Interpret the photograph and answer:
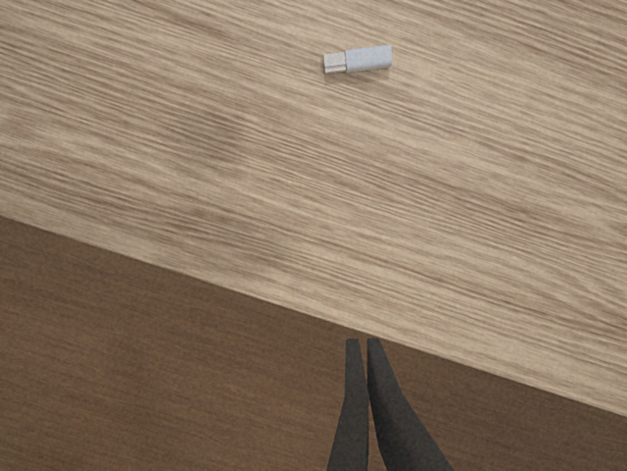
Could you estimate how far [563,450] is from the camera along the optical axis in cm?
132.8

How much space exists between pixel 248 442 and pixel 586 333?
128.3 cm

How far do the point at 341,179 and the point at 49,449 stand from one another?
164.2 centimetres

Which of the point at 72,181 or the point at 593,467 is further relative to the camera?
the point at 593,467

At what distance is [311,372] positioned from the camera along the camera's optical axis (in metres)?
1.280

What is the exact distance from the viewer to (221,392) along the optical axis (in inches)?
51.35

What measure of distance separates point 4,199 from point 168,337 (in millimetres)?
1038

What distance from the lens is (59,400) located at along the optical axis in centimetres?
132.5

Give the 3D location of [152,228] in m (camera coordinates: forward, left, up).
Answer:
(0.316, 0.132, 0.006)

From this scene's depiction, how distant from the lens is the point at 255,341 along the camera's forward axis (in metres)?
1.259

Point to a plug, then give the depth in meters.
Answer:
(359,59), 0.271 meters

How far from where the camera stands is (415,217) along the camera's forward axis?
0.310m

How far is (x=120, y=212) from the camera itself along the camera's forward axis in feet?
1.030

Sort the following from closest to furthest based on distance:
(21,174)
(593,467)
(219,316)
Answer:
(21,174)
(219,316)
(593,467)

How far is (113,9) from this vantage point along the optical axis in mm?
280

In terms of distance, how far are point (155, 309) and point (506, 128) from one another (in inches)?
46.98

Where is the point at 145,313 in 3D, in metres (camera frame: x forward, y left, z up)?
(1.245, 0.539, -0.250)

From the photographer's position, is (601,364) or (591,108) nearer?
(591,108)
